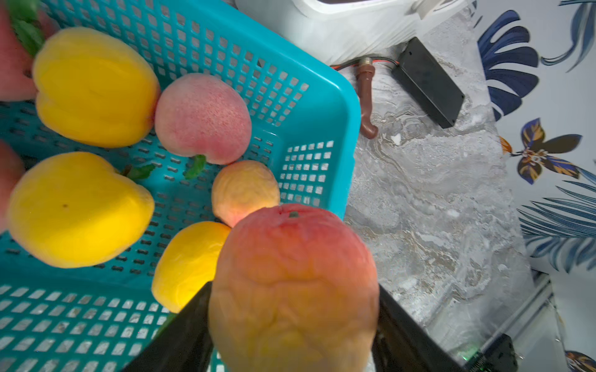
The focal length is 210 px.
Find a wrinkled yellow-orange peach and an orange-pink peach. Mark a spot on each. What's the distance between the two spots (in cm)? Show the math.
Wrinkled yellow-orange peach: at (245, 191), depth ≈ 18.3 cm
Orange-pink peach: at (203, 124), depth ≈ 16.4 cm
Offset in the image plane ≈ 5.8 cm
Depth offset = 18.3 − 16.4 = 1.9 cm
Distance = √(offset in the image plane² + depth offset²) = √(5.8² + 1.9²) = 6.1 cm
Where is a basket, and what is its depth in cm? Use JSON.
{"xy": [81, 319], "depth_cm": 15.9}
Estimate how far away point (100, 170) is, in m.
0.151
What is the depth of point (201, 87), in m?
0.167
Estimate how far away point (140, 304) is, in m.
0.192
